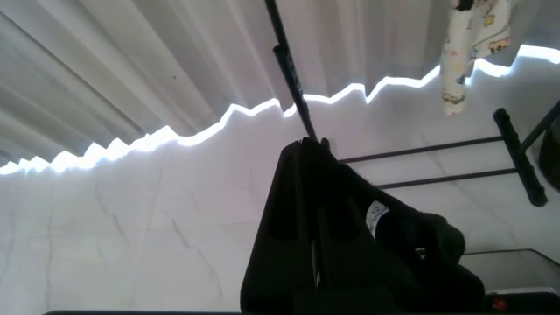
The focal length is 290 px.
Q: How far would I have to move to get from the surface at column 350, row 38 to the surface at column 473, row 220 in a straight line?
A: 0.9 meters
Q: distance from camera to the surface at column 126, row 177?
A: 1.5 meters
Q: does the surface at column 231, row 162 exceed 0.6 meters in distance from the camera
True or false?
A: true
Q: How far does the camera sit from the surface at column 511, row 83?
A: 1.2 meters
Q: From the camera's point of view, is the surface at column 350, row 38 or the surface at column 201, row 119 farther away?
A: the surface at column 201, row 119
